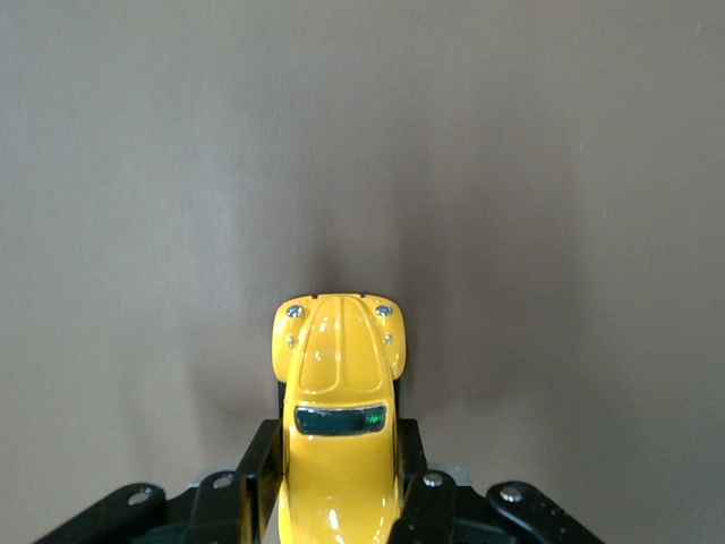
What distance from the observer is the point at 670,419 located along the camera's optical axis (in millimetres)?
178

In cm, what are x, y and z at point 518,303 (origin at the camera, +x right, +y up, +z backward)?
(5.9, -1.0, -17.0)

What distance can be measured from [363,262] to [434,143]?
5.1 cm

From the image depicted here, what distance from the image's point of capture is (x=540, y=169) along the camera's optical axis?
16.7 cm

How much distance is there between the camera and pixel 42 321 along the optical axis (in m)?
0.15

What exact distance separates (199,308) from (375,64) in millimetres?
110

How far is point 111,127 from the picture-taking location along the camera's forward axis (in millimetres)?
153

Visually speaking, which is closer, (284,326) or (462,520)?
(462,520)

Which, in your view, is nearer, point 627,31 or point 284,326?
point 284,326

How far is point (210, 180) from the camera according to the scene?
6.18 inches

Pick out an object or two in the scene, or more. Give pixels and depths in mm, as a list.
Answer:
- car (339, 374): 134 mm

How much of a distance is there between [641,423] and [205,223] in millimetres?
189

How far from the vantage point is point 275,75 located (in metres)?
0.16

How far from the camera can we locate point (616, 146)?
0.553 ft

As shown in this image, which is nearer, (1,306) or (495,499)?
(495,499)

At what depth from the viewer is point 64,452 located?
0.522 ft

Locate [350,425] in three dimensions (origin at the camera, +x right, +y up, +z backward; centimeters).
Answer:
(-0.5, -4.5, -13.2)

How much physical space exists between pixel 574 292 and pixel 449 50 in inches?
4.09
